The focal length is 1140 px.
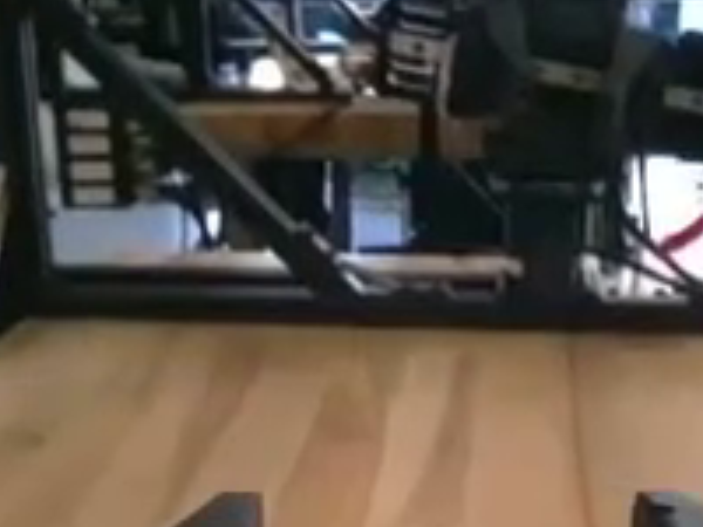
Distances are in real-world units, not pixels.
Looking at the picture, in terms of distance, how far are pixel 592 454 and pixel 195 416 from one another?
216mm

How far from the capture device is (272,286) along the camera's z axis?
79.7 centimetres

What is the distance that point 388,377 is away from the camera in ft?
2.218

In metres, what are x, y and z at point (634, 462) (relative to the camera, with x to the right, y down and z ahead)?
(0.141, 0.099, 0.563)

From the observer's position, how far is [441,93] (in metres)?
0.592

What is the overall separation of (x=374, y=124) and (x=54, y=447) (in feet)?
3.449

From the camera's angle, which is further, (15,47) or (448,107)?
(15,47)

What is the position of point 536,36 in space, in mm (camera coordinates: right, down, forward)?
(93, -113, 587)

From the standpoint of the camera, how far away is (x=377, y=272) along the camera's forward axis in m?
0.805

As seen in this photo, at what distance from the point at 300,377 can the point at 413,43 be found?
20.7 centimetres

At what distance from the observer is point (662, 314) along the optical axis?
2.430ft

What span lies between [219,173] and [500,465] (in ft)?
0.917

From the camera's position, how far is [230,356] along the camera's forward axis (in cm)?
71.6

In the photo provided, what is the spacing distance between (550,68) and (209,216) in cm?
34.6

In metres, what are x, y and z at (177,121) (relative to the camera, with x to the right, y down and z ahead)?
(-0.110, -0.089, 0.740)

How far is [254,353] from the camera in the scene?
2.369 feet

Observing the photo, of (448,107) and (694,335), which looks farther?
(694,335)

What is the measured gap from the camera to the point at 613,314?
2.441 ft

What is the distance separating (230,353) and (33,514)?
221mm

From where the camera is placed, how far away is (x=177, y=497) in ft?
1.756
